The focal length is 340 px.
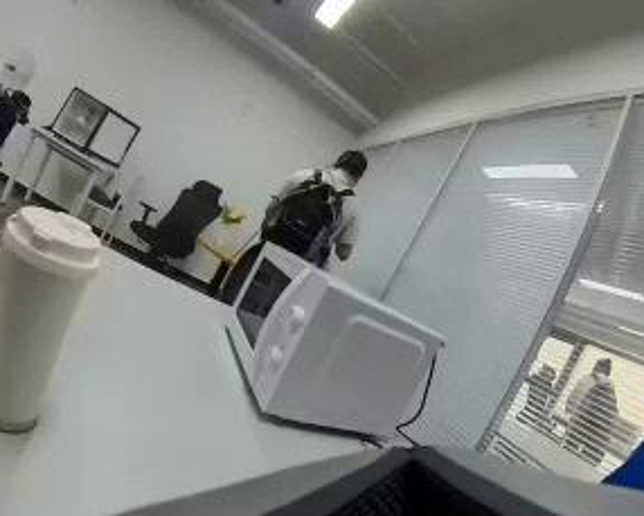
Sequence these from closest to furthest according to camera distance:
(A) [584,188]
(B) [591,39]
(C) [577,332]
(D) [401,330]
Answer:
(D) [401,330]
(C) [577,332]
(A) [584,188]
(B) [591,39]

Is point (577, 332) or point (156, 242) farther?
point (156, 242)

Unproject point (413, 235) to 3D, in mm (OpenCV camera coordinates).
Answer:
(576, -149, 2097)

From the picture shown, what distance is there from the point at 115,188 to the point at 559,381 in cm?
392.6

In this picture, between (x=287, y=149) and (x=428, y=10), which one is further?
(x=287, y=149)

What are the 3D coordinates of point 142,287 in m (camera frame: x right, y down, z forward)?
(-0.460, 0.070, 0.848)

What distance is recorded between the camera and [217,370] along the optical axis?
0.622 m

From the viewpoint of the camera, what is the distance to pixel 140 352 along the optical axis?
0.538 m

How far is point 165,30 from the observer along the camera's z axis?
3210 millimetres

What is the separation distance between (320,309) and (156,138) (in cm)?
360.5

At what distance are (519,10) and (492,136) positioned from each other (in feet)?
4.758

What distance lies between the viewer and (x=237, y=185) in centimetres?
377.5

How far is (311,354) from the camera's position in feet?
1.715

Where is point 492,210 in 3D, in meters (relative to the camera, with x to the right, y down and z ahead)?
(0.866, -0.257, 1.592)

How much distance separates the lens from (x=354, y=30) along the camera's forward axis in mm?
3312

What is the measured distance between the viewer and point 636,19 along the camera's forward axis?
1.244 metres

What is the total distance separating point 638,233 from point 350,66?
3436 millimetres

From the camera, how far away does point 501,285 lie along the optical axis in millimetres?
1317

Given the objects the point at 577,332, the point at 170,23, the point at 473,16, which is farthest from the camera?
the point at 170,23

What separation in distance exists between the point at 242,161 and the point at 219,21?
1594 millimetres

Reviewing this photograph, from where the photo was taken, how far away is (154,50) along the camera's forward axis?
126.46 inches

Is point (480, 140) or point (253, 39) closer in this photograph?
point (480, 140)

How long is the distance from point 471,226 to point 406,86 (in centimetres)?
265.0
